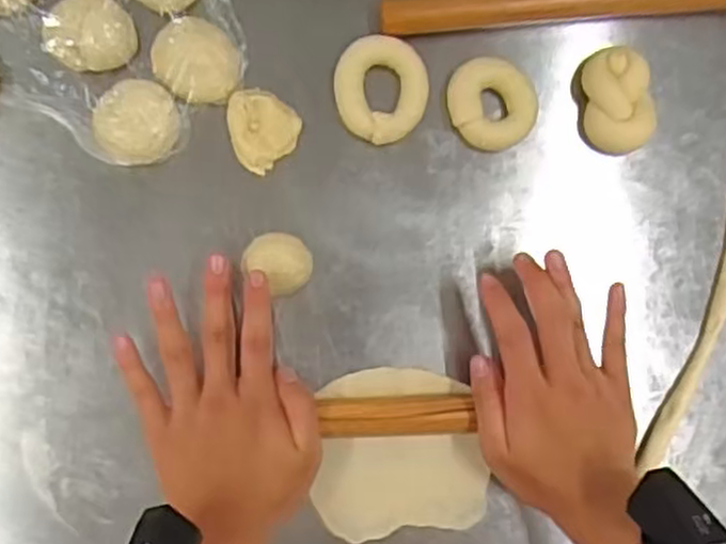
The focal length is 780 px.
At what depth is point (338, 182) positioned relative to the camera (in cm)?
55.8

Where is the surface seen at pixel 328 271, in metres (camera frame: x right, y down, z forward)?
(-0.025, 0.000, 0.557)

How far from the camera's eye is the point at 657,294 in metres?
0.58

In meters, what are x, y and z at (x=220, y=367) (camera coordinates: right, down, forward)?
(-0.091, 0.061, 0.503)

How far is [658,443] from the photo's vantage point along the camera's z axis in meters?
0.56

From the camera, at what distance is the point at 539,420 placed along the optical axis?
0.50 metres

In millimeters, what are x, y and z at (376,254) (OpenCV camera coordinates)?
(10, -13, 560)

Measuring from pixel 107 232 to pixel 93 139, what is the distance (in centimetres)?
6.5

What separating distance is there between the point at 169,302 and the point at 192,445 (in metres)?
0.09

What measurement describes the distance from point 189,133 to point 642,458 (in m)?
0.40

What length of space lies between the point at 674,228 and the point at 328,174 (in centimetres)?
26.4

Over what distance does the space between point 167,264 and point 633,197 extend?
0.35 meters

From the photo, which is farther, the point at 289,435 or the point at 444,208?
the point at 444,208

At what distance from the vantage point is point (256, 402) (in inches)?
19.66

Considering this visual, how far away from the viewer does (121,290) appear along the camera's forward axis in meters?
0.56

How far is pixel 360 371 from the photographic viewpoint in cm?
56.0

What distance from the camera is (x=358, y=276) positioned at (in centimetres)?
55.9

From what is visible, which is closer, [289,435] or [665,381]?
[289,435]

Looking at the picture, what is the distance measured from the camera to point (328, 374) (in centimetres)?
55.7

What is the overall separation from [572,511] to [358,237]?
9.16 inches

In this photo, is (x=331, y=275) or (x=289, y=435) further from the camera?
(x=331, y=275)
